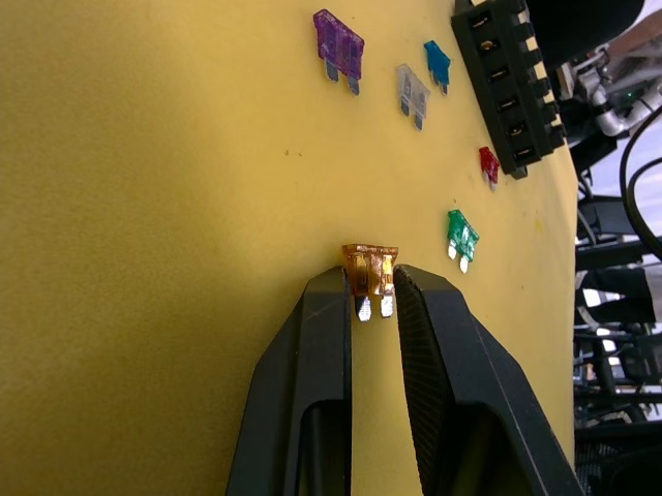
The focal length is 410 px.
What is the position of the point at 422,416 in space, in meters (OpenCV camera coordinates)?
(0.016, 0.030, 0.071)

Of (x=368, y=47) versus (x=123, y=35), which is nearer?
(x=123, y=35)

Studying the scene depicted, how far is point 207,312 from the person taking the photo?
7.6 cm

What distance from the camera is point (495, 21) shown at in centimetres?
22.7

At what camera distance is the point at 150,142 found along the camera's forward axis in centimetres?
7.6

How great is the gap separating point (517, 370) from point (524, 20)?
24.9 centimetres

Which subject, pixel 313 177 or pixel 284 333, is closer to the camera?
pixel 284 333

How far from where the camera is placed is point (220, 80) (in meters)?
0.091

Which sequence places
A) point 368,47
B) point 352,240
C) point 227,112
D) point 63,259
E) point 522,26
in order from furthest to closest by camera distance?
point 522,26
point 368,47
point 352,240
point 227,112
point 63,259

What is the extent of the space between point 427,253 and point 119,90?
10.8cm

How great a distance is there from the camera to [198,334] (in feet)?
0.243

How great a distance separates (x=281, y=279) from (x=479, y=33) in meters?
0.213

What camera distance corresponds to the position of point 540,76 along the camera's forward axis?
1.002 ft

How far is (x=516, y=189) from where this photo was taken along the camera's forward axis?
0.273m

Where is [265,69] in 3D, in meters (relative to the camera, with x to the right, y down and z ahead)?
(-0.016, -0.044, 0.103)

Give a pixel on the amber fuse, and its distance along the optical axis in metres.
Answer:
(369,271), 0.106 metres

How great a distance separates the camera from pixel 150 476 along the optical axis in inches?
2.50
